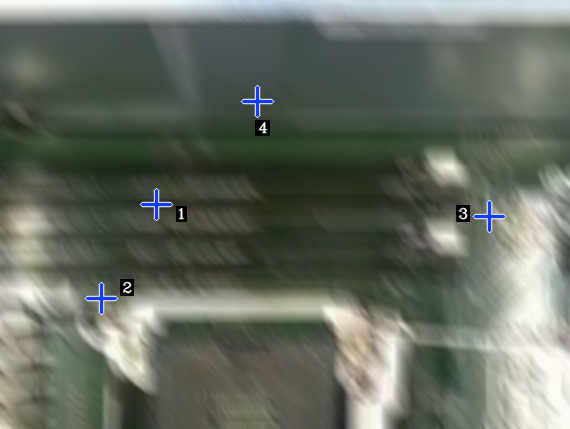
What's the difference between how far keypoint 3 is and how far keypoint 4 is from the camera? 4.3 cm.
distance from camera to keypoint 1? 25.7 cm.
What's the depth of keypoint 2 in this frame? 25.5 cm.
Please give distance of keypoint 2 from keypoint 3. 12.6 cm.
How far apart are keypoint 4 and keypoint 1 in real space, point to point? 5.5 cm.
